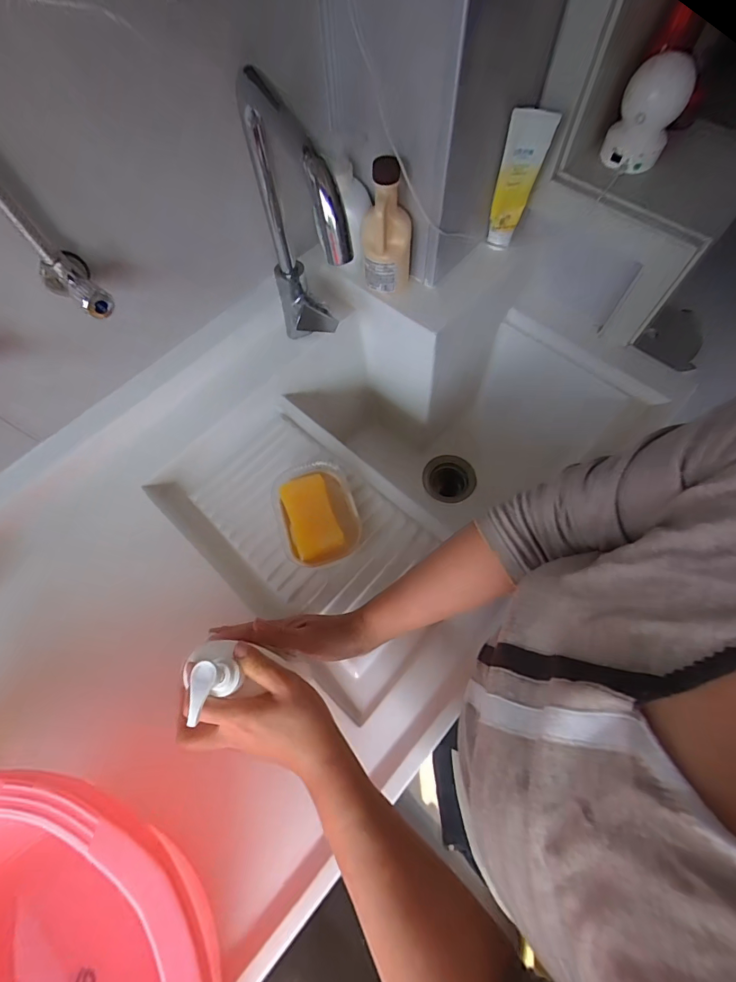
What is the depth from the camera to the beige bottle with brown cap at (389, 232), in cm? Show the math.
Edges: (386, 155), (386, 293)
Physical size across the line of sight ≈ 19.4 cm
Size in pixels = 293 - 155 = 138 px
Focal length ≈ 410 px
Depth = focal length * physical size / size in pixels = 410 * 19.4 / 138 = 57.6 cm
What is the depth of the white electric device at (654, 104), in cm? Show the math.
Edges: (681, 51), (620, 172)
Physical size across the line of sight ≈ 18.9 cm
Size in pixels = sqrt((681 - 620)^2 + (172 - 51)^2) = 136 px
Depth = focal length * physical size / size in pixels = 410 * 18.9 / 136 = 57.0 cm
